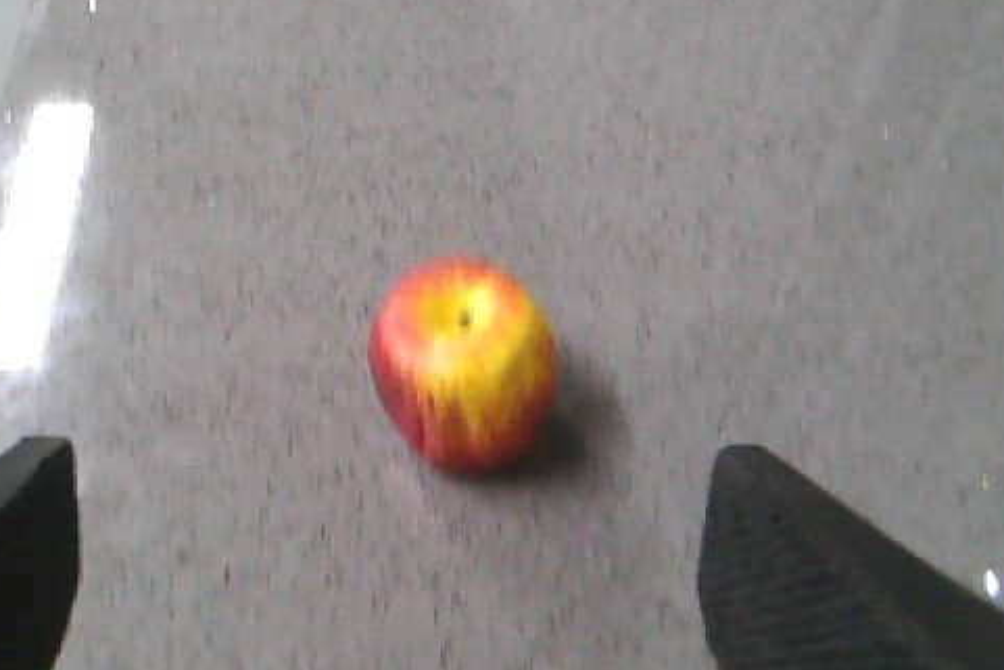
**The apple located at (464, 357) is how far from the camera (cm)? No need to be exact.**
37cm

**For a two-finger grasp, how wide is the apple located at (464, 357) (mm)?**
78mm

